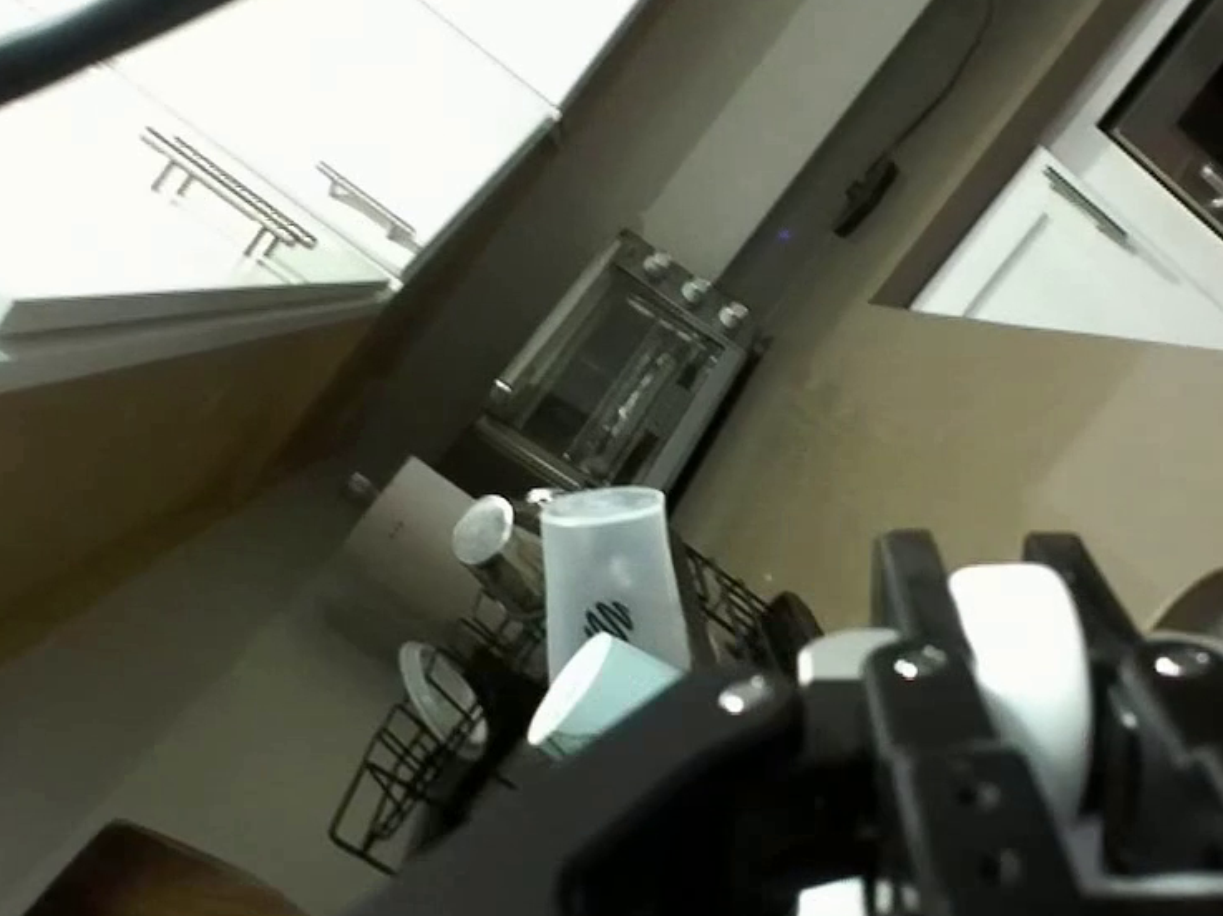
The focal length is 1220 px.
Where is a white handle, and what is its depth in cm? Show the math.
Pixel: (1028, 661)
Edge pixels: (1003, 563), (1075, 816)
Apparent size = sqrt((1075 - 1003)**2 + (816 - 563)**2) = 263 px
Physical size ~ 3.2 cm
Depth = focal length * physical size / apparent size = 1220 * 3.2 / 263 = 14.8 cm
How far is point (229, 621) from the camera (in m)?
1.14
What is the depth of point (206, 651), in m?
1.07
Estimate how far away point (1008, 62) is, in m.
1.65
